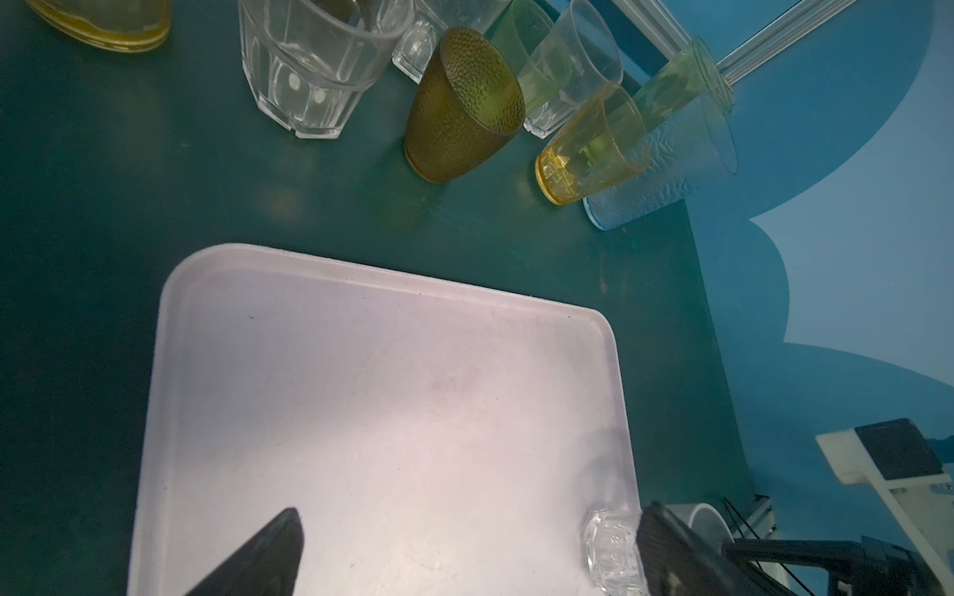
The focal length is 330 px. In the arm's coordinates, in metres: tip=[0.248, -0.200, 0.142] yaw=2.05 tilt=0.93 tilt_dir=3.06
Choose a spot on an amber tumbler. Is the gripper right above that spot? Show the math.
Amber tumbler: pixel (468, 112)
Where the gripper would land: (337, 477)
Error right in the image: about 0.036 m
Error up in the image: about 0.202 m
Image right, in the arm's axes = (cos(yaw), sin(yaw)) = (cos(2.05), sin(2.05)) = (-0.461, 0.887)
Image up, in the arm's axes = (-sin(yaw), cos(yaw)) = (-0.887, -0.461)
Move = error right * image right + error up * image up = 0.036 * (-0.461, 0.887) + 0.202 * (-0.887, -0.461) = (-0.196, -0.061) m
Target = tip + move = (0.248, -0.200) + (-0.196, -0.061) = (0.052, -0.261) m
Length of the move = sqrt((-0.196)^2 + (-0.061)^2) = 0.205 m
Lined up (within 0.02 m)? 0.205 >= 0.02, so no
